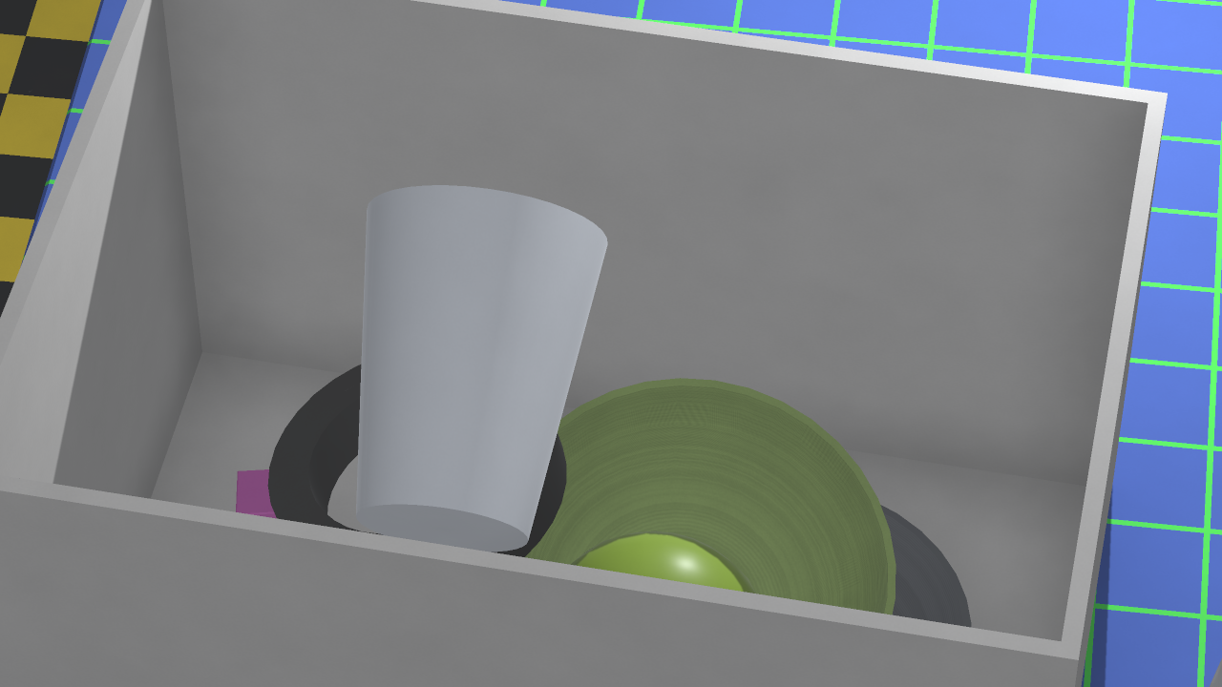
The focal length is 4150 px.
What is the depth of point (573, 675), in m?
1.384
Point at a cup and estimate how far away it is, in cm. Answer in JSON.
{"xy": [467, 359], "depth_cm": 142.9}
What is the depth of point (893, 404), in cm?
164.0
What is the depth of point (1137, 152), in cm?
150.9
